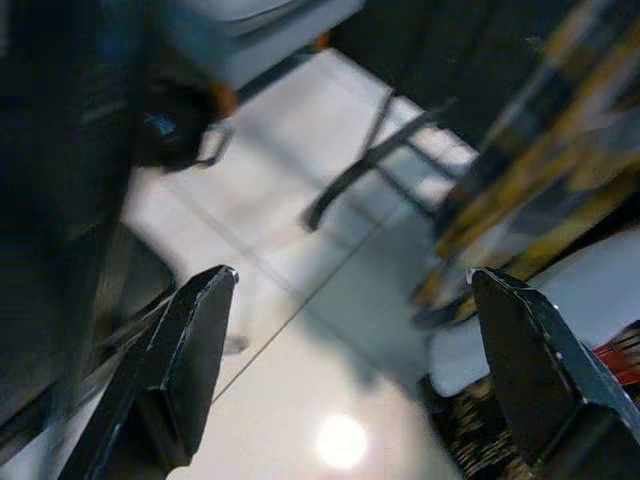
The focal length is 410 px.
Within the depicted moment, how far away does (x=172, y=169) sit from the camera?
86.0 centimetres

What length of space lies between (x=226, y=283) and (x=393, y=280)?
2.498ft

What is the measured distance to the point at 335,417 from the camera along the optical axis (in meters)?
0.693

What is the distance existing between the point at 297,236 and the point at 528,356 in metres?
0.769

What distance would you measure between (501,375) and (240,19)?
72.8cm

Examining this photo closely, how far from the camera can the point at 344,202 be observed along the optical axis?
2.967 feet

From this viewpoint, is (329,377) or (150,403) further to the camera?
(329,377)

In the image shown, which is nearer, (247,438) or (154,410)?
(154,410)

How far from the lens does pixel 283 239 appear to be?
0.837 meters

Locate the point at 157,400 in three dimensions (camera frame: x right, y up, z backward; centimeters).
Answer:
(-2.8, -2.7, -6.8)

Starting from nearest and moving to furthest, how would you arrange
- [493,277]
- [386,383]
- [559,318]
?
[559,318], [493,277], [386,383]

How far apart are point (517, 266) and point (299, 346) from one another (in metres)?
0.405

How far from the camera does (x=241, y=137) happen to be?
3.085ft

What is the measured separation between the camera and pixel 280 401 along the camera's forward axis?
693 millimetres

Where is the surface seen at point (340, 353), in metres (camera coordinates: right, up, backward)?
(0.036, -0.212, -0.749)

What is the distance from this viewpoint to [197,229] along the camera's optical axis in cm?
81.5

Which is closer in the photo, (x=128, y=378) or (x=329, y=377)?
(x=128, y=378)

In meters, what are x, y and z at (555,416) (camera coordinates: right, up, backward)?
(0.043, -0.032, -0.072)

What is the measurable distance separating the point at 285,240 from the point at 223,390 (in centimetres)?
31.2

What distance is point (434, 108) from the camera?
885 mm

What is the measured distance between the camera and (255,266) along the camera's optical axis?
2.621 ft

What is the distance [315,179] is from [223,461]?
1.919 feet

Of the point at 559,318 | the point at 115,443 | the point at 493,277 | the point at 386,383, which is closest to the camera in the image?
the point at 115,443
